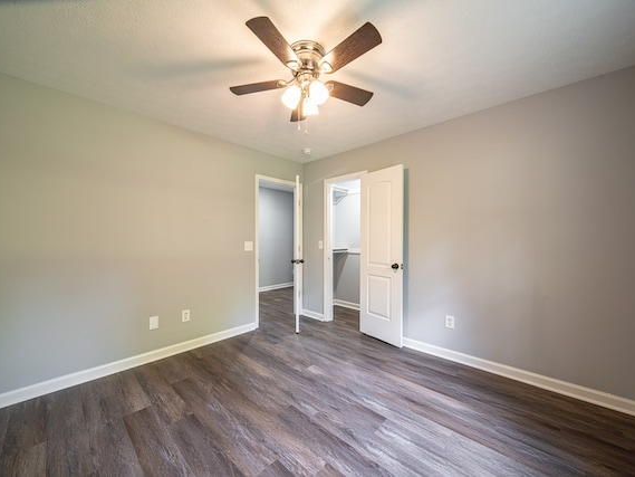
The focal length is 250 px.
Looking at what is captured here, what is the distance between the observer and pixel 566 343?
6.88 ft

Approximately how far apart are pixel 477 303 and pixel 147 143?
143 inches

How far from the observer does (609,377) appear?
194 centimetres

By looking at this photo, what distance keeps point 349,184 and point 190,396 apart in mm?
3892

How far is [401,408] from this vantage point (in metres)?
1.91

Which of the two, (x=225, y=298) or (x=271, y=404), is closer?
(x=271, y=404)

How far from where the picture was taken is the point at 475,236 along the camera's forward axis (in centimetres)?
252

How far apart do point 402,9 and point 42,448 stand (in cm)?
326

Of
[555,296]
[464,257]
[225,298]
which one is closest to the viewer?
[555,296]

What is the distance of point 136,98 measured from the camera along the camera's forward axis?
218cm

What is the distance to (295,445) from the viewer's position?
1.54 metres

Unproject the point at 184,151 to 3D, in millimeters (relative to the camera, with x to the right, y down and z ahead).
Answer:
(-1488, -969, 2775)

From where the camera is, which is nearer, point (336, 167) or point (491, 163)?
point (491, 163)

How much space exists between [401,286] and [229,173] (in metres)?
2.50

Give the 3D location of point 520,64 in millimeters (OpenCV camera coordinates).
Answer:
(1419, -1221, 1823)

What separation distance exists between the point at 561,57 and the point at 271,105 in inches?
84.5

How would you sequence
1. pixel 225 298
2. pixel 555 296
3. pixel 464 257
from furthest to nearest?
pixel 225 298
pixel 464 257
pixel 555 296

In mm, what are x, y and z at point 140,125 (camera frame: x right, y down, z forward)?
(-1771, -1119, 2461)

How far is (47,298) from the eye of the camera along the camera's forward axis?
1.99 metres

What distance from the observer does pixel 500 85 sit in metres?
2.08

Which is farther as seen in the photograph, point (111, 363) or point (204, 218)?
point (204, 218)

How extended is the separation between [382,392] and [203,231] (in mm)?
2459

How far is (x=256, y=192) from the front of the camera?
3.45 m
